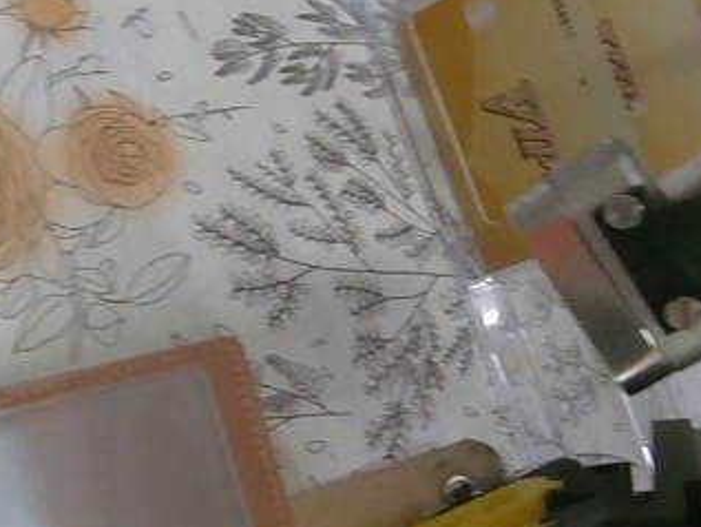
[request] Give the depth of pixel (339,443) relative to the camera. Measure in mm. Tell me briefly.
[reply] Roughly 218 millimeters from the viewpoint.
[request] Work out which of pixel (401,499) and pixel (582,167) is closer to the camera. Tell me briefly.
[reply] The closer one is pixel (582,167).
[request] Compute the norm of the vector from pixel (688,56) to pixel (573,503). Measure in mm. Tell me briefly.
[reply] Roughly 153 millimeters.
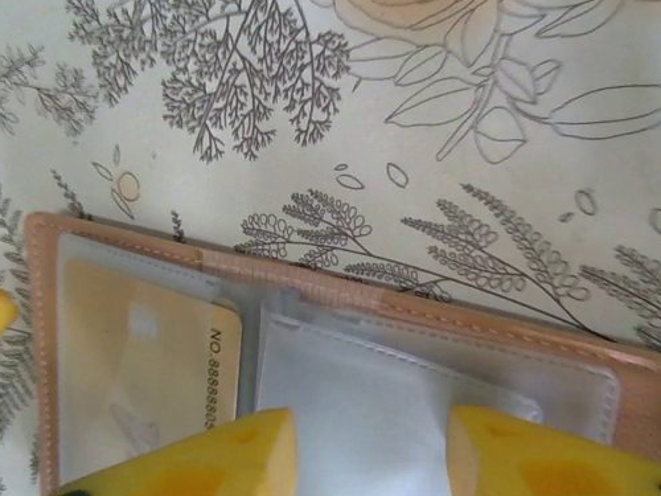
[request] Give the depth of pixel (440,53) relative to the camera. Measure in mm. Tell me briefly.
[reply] Roughly 92 millimeters from the viewpoint.
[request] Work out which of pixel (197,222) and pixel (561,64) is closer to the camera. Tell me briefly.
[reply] The closer one is pixel (561,64).
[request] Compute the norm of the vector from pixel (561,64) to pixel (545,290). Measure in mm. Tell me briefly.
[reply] Roughly 39 millimeters.
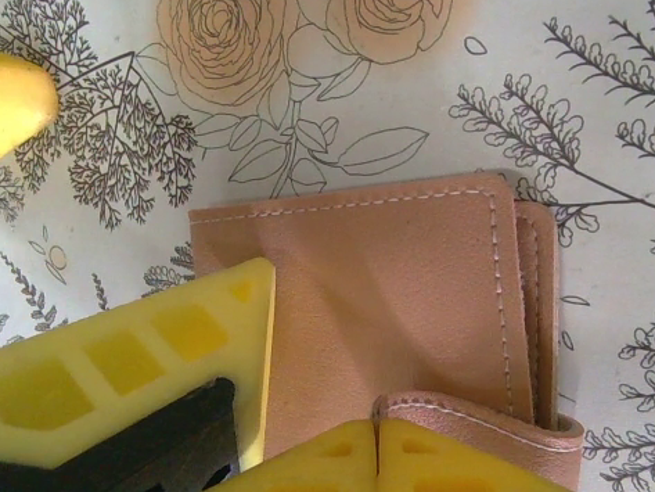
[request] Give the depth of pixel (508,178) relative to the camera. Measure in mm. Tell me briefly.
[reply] Roughly 99 millimeters from the viewpoint.
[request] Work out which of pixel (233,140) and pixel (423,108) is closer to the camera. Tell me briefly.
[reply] The closer one is pixel (423,108).
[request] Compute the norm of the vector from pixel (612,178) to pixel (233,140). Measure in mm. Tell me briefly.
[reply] Roughly 82 millimeters.
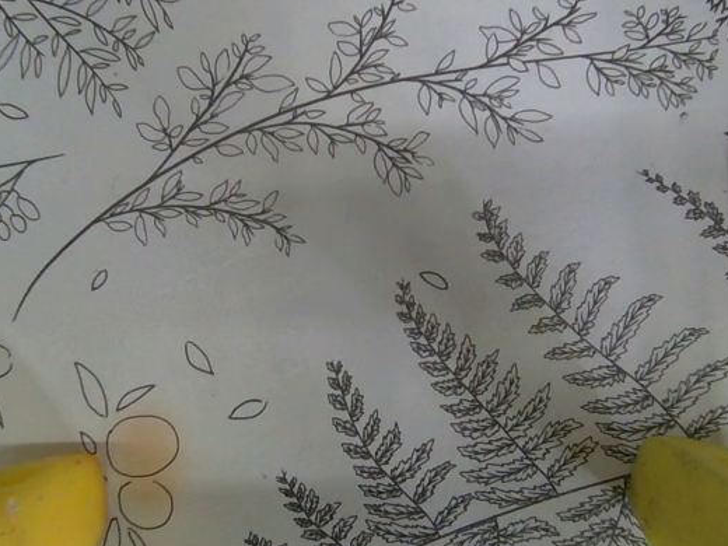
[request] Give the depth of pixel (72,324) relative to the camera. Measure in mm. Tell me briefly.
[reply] Roughly 94 millimeters from the viewpoint.
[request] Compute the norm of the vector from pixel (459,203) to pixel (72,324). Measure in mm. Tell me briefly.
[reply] Roughly 71 millimeters.
